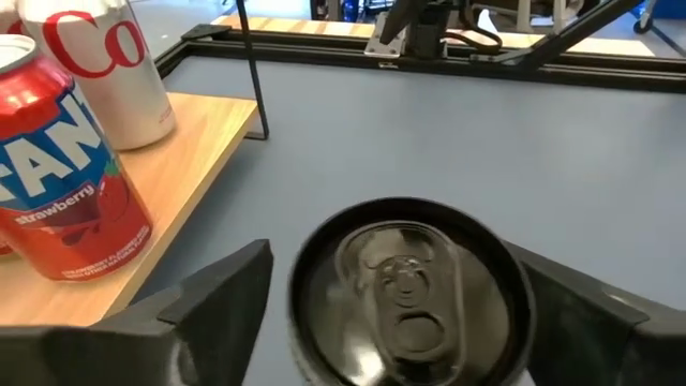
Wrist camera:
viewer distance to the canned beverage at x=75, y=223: 17.9 cm.
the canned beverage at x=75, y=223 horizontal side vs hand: Left.
